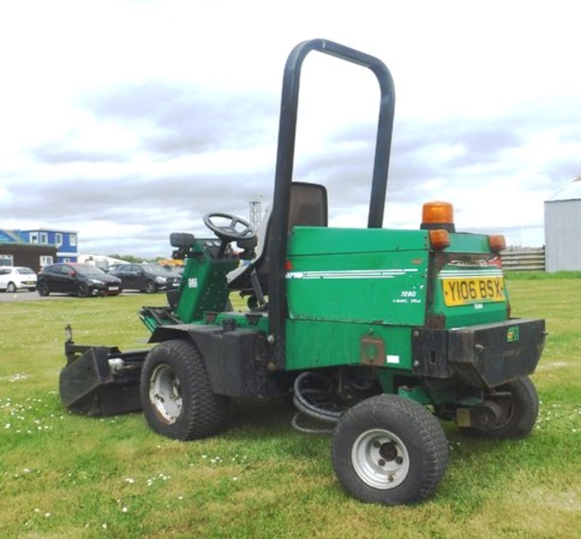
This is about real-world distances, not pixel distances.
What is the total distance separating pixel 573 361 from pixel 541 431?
3402 mm

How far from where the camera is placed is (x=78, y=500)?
13.5 ft

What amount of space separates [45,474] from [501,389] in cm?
320

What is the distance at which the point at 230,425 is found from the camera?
562 centimetres

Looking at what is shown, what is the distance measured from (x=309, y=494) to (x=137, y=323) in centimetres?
1107

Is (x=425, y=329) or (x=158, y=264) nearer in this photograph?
(x=425, y=329)

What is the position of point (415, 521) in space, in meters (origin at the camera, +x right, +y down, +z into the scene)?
(0.65, 1.32, 3.67)

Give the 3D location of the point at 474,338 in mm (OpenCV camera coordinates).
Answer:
(1027, 386, 3902)

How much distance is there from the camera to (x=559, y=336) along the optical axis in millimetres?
10516

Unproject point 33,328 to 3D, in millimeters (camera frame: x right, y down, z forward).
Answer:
(-5307, 1217, 14430)

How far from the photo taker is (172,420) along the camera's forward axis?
536 cm

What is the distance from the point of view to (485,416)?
14.8 feet

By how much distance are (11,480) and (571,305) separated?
46.3 feet

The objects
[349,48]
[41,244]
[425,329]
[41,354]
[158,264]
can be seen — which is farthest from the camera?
[41,244]

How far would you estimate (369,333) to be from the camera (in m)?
4.27

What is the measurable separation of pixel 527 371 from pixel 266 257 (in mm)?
1950

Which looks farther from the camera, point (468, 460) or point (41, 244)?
point (41, 244)

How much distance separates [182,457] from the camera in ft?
15.9

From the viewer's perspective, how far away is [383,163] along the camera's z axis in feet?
17.9

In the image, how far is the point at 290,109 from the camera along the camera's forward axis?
4504mm

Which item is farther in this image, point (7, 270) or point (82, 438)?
point (7, 270)

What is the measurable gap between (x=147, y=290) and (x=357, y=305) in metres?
26.3

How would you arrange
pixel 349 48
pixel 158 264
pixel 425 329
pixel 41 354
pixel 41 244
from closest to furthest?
1. pixel 425 329
2. pixel 349 48
3. pixel 41 354
4. pixel 158 264
5. pixel 41 244
